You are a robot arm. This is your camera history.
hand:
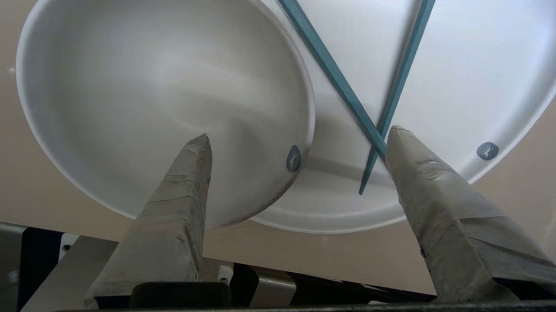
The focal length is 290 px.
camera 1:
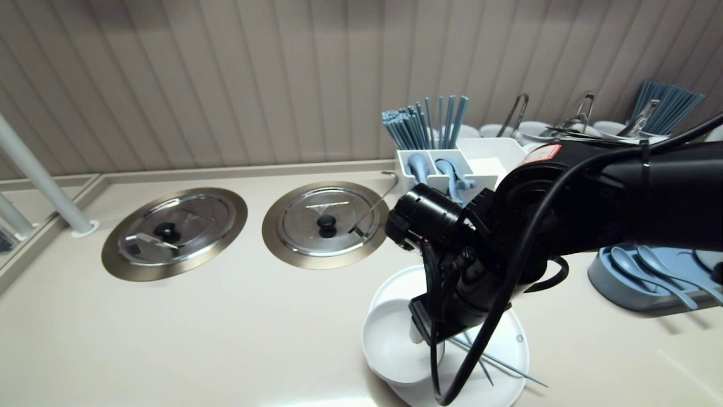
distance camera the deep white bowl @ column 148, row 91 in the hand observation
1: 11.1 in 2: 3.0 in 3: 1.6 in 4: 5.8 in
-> 4
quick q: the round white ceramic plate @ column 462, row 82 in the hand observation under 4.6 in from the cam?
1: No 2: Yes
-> 1
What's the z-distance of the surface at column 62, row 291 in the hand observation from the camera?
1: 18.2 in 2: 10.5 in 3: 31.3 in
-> 2
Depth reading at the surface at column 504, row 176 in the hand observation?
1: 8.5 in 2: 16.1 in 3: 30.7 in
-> 1
